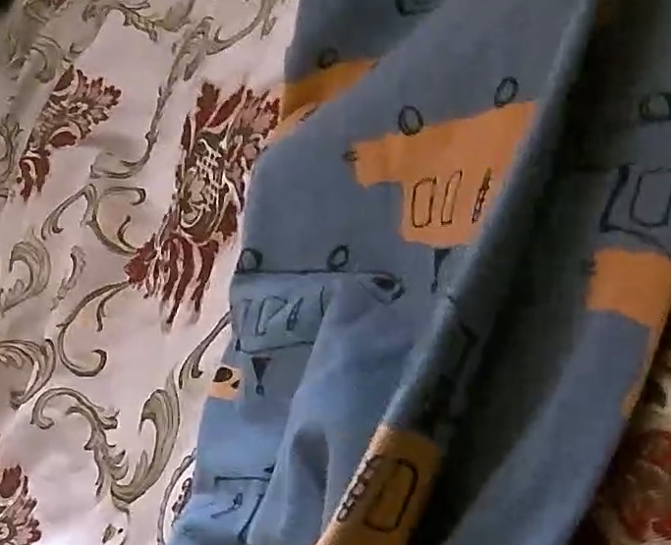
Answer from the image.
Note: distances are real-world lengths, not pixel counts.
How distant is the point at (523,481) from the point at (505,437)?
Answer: 0.5 inches
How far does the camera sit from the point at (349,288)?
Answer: 9.4 inches
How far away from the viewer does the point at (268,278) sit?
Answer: 10.8 inches
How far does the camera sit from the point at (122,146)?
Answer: 23.4 inches
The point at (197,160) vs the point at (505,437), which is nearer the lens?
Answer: The point at (505,437)
